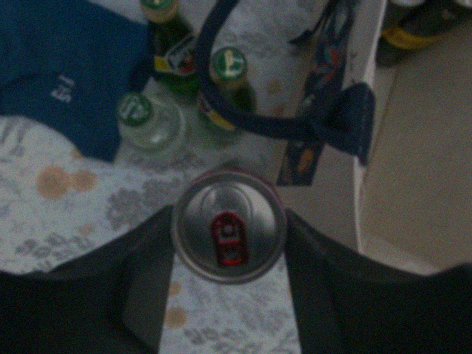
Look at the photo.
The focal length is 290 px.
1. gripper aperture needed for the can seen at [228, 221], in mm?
51 mm.
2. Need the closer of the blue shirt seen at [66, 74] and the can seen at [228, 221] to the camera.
The can.
